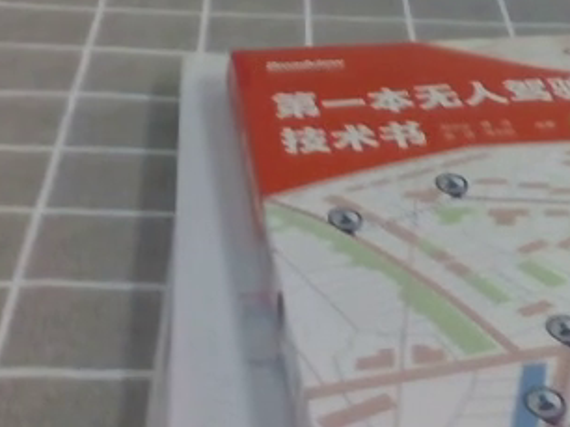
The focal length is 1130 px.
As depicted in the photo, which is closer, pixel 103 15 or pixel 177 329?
pixel 177 329

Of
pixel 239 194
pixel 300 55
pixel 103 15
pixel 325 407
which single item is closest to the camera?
pixel 325 407

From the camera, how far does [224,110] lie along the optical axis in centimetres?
42.9

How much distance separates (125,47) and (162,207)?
0.394 feet

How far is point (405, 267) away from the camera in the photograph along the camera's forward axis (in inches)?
12.96

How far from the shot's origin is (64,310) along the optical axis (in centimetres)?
36.4

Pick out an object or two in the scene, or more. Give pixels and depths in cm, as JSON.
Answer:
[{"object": "map book", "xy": [479, 234], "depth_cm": 34.1}]

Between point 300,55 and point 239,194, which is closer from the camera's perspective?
point 239,194

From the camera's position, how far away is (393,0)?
54.6 cm

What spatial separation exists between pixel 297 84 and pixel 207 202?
5.9 cm

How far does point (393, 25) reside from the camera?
1.725 feet

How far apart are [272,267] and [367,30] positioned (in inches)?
8.50

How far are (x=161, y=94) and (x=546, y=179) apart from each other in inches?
6.99

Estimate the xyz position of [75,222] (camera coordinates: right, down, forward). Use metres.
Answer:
(-0.073, 0.003, 0.400)

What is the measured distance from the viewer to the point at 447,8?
1.778ft

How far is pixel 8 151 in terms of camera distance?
17.11 inches

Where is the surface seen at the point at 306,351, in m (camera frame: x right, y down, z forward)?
(0.006, 0.037, 0.302)

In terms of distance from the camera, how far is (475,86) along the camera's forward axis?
1.345 feet
